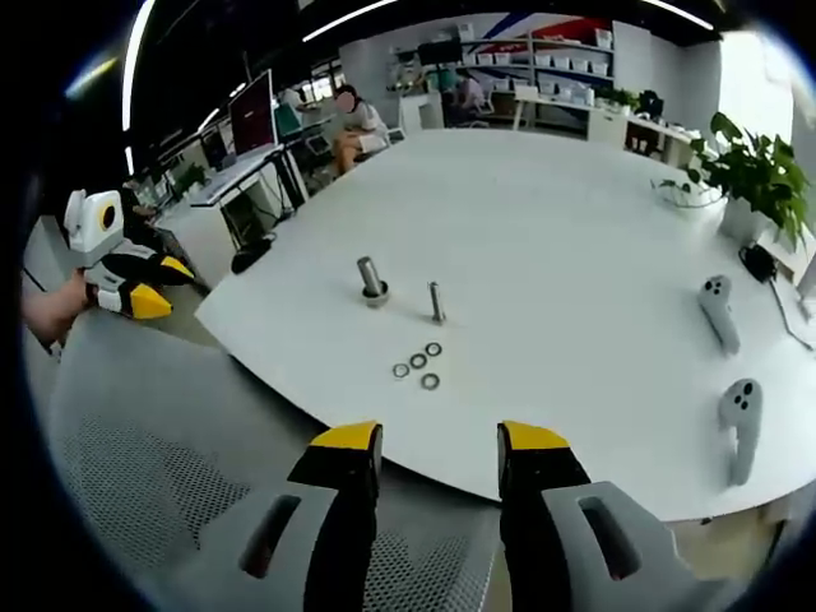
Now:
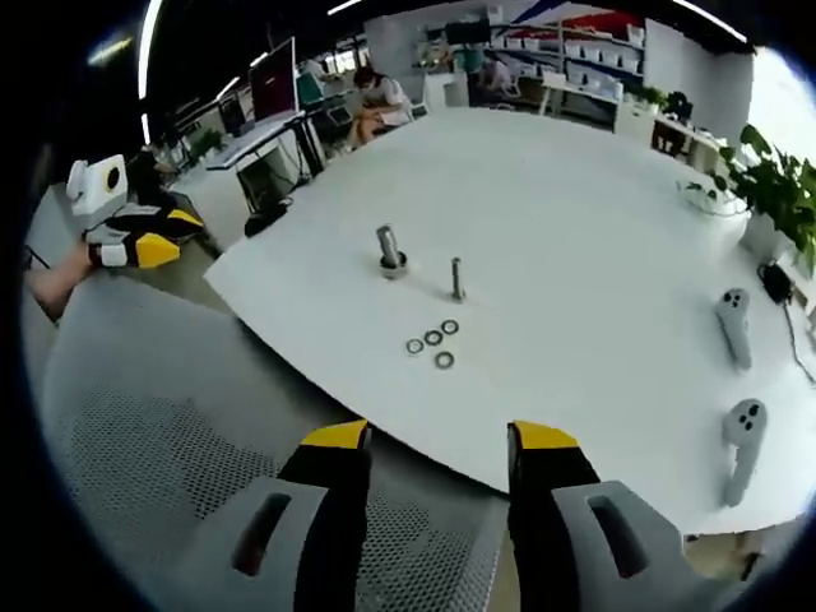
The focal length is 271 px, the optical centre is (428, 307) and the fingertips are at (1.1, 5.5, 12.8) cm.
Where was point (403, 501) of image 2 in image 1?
[397, 519]
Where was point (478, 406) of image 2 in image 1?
[465, 422]
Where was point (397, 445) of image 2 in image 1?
[389, 465]
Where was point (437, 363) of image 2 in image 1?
[423, 385]
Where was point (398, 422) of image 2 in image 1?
[389, 444]
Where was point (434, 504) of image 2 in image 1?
[426, 519]
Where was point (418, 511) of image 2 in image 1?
[412, 527]
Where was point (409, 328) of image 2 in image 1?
[394, 353]
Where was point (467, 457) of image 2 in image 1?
[457, 470]
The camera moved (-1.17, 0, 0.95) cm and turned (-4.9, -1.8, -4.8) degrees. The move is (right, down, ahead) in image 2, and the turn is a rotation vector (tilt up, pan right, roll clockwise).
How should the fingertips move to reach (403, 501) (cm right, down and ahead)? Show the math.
In image 1: (397, 519)
Lens distortion: too large to triangulate
Depth by eye ~ 17.8 cm
Right of the camera ~ -2.0 cm
Down from the camera ~ 15.8 cm
Offset = (right, down, depth) - fingertips = (-2.0, 15.8, 17.8) - (1.1, 5.5, 12.8) = (-3.1, 10.3, 5.0) cm
Would the fingertips close on that exact spot? no
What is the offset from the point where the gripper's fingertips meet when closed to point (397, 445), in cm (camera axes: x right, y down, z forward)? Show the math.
In image 1: (389, 465)
Lens distortion: too large to triangulate
Depth by eye ~ 22.1 cm
Right of the camera ~ -2.8 cm
Down from the camera ~ 12.5 cm
Offset = (right, down, depth) - fingertips = (-2.8, 12.5, 22.1) - (1.1, 5.5, 12.8) = (-3.9, 7.0, 9.3) cm
Would the fingertips close on that exact spot? no
